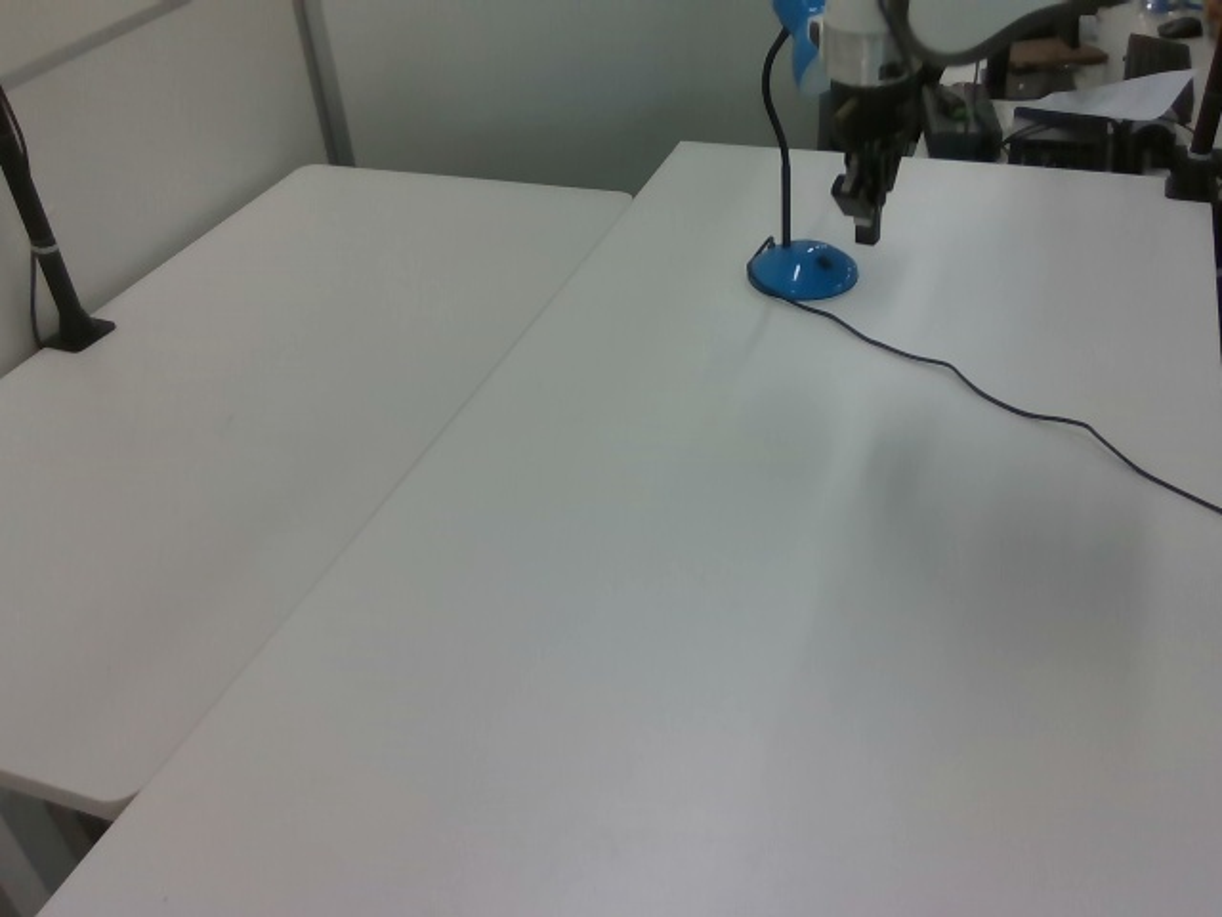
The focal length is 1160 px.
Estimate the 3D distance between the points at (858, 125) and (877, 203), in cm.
9.7
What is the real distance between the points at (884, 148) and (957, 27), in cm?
23.5
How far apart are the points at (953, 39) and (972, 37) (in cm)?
1.4
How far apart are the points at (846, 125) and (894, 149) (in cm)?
7.0
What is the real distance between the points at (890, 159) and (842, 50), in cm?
13.6
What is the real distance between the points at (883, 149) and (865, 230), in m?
0.082
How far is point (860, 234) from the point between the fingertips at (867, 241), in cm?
2.1
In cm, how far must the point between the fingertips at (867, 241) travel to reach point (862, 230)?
2.5
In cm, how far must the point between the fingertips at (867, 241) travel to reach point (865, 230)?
2.6
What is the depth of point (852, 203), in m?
1.094
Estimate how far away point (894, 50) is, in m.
0.997
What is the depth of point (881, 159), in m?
1.084
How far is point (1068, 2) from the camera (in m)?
0.845
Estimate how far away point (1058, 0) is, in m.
0.846
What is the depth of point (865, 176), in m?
1.087
